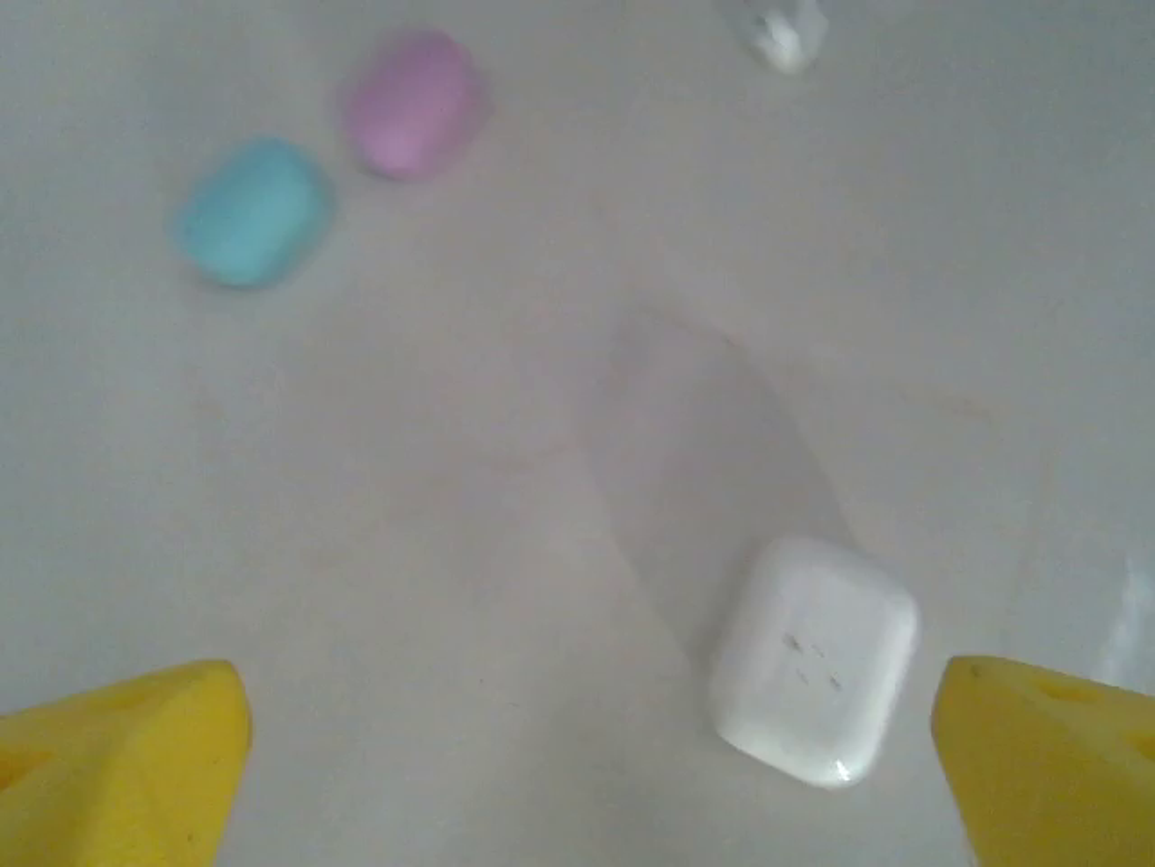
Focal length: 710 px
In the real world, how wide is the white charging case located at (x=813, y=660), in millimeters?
About 49 mm.

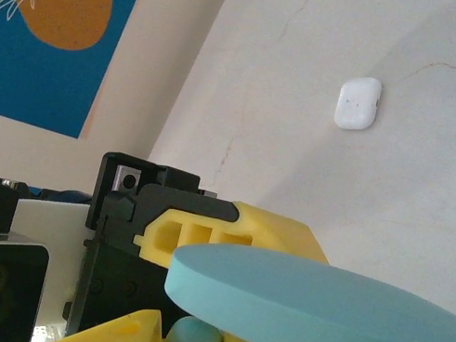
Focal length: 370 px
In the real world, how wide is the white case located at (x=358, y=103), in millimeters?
About 43 mm.

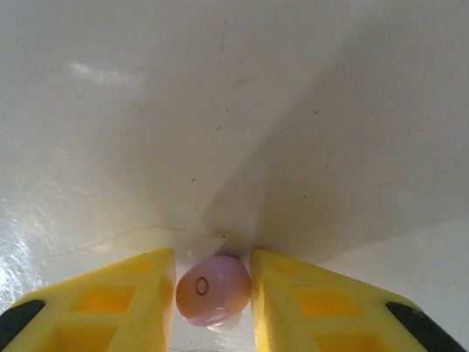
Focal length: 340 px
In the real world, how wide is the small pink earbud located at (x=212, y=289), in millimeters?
About 19 mm.

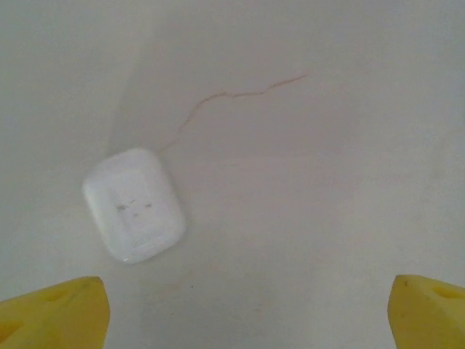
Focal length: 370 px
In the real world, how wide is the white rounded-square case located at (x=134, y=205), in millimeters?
About 45 mm.

